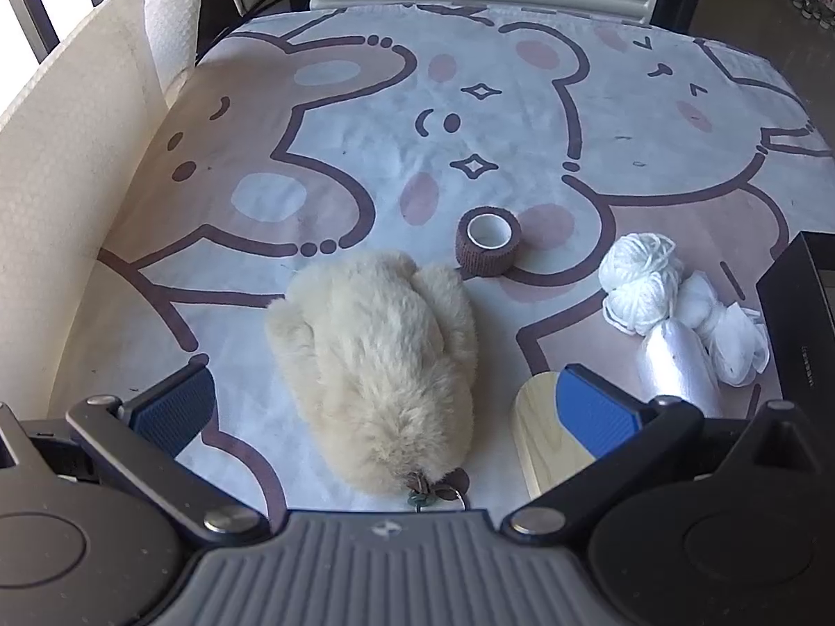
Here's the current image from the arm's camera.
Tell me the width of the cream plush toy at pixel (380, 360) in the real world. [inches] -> Approximately 4.2 in.
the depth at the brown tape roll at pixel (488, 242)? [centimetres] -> Approximately 35.2 cm.
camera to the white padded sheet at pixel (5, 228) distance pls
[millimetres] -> Approximately 271 mm.
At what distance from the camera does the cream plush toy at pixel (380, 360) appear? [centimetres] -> Approximately 24.5 cm.
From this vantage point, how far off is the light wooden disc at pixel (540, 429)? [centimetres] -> Approximately 27.5 cm.
